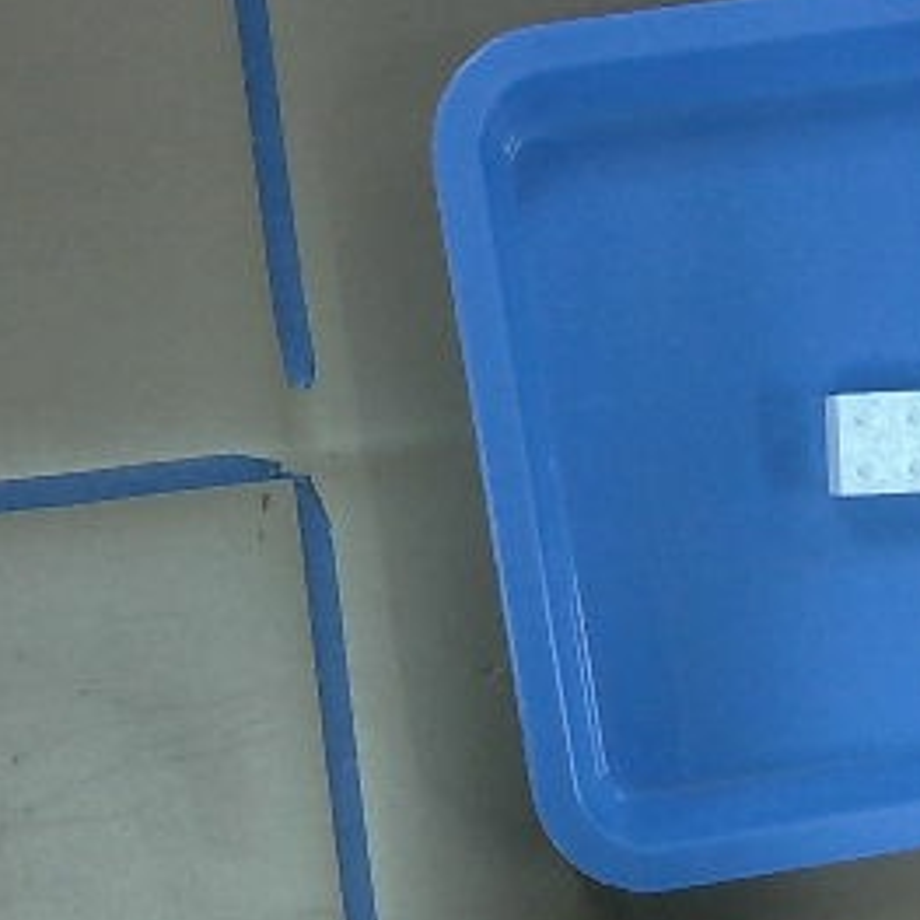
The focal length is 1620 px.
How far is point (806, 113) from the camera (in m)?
0.525
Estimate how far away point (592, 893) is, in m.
0.529
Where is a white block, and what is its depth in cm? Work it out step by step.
Pixel: (883, 439)
Edges: (885, 393), (885, 491)
Size in the image = 491 - 393 = 98 px
Actual size: about 3.1 cm
Distance from the camera = focal length * actual size / size in the image = 1620 * 3.1 / 98 = 51.2 cm
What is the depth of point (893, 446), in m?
0.511
